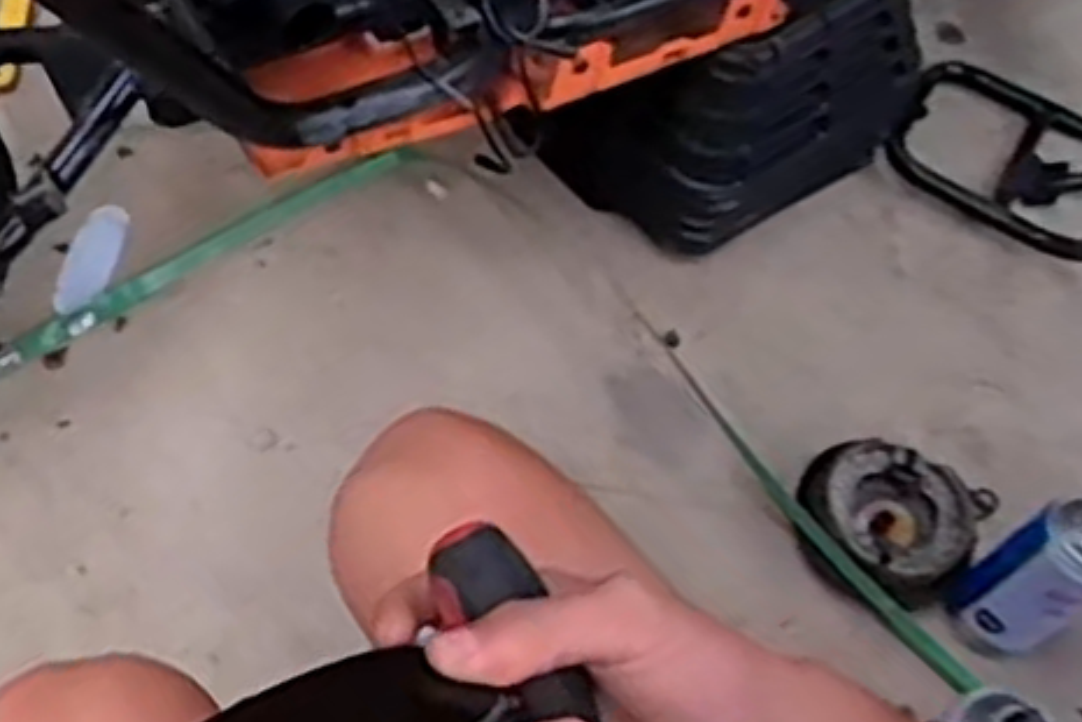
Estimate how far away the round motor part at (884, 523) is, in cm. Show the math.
Edge pixels: (799, 479), (969, 564)
Actual size ≈ 14.2 cm
Size in the image = √((969 - 799)² + (564 - 479)²) = 190 px
Focal length ≈ 1350 px
Depth = focal length × actual size / size in the image = 1350 × 14.2 / 190 = 100.9 cm
